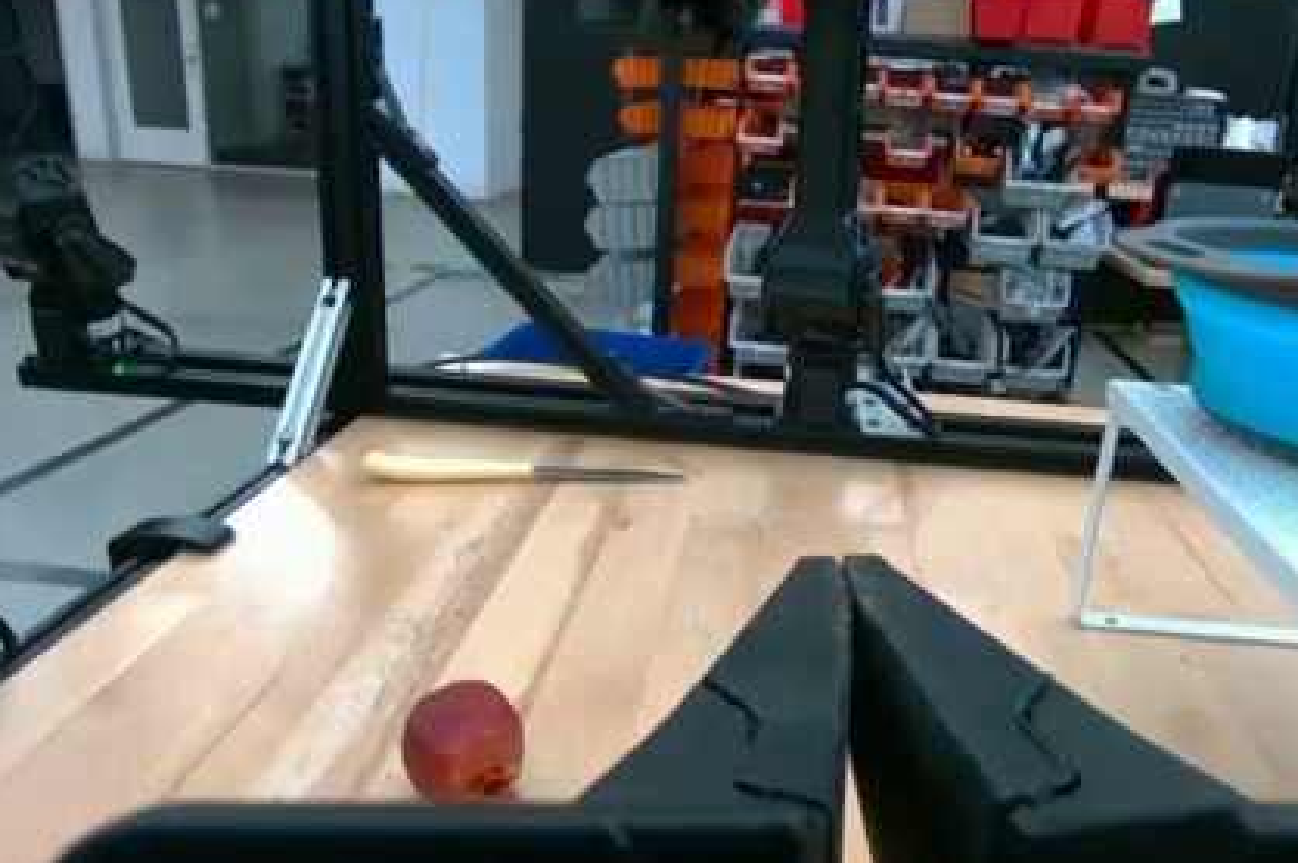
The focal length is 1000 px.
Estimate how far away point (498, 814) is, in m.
0.035
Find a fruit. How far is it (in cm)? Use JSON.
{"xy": [461, 731], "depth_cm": 36.4}
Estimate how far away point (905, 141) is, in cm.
229.5
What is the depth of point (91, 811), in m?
0.363
